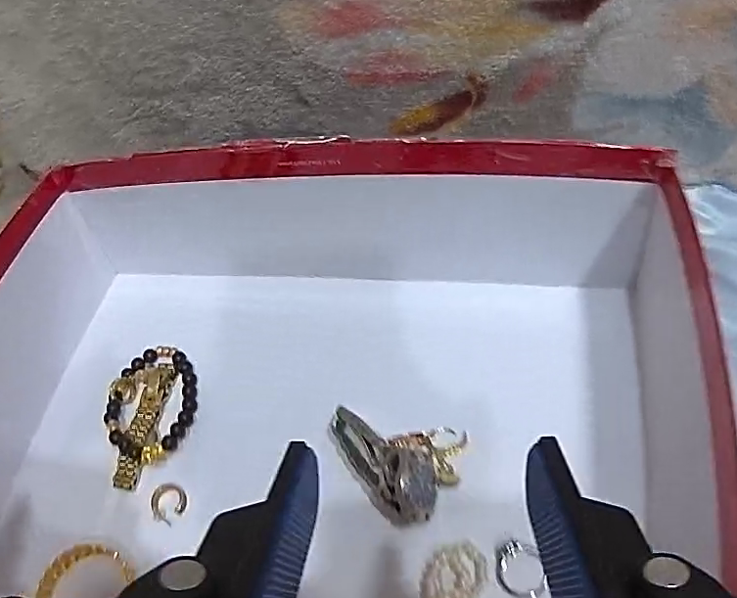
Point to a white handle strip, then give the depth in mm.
No white handle strip in view.
Please report the distance between the lens and the box @ (x=359, y=156).
Around 277mm.
What depth would a depth sensor at the camera report for the surface at (x=183, y=0)?
Around 262mm.
